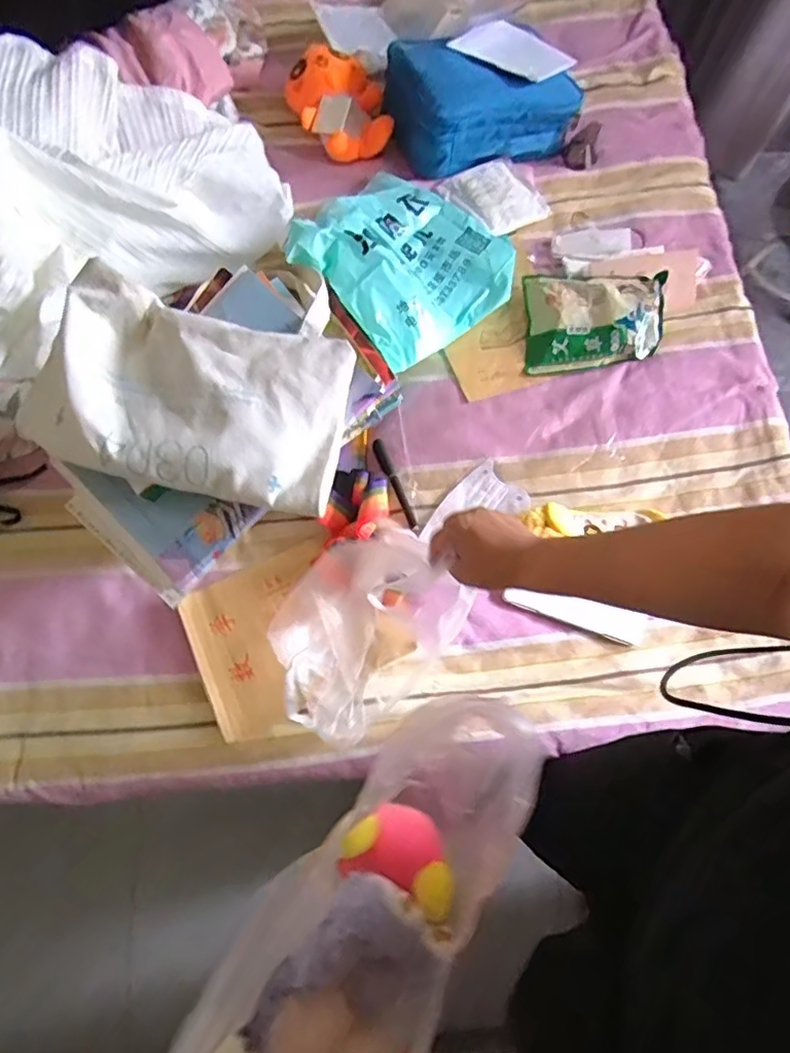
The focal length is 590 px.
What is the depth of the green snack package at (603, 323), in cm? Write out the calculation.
Endpoints: (526, 322), (663, 322)
True size: about 19.6 cm
Size in pixels = 663 - 526 = 137 px
Depth = focal length * true size / size in pixels = 590 * 19.6 / 137 = 84.4 cm
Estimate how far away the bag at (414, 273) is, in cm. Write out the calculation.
Endpoints: (338, 197), (465, 333)
True size: about 25.6 cm
Size in pixels = sqrt((465 - 338)^2 + (333 - 197)^2) = 186 px
Depth = focal length * true size / size in pixels = 590 * 25.6 / 186 = 81.2 cm
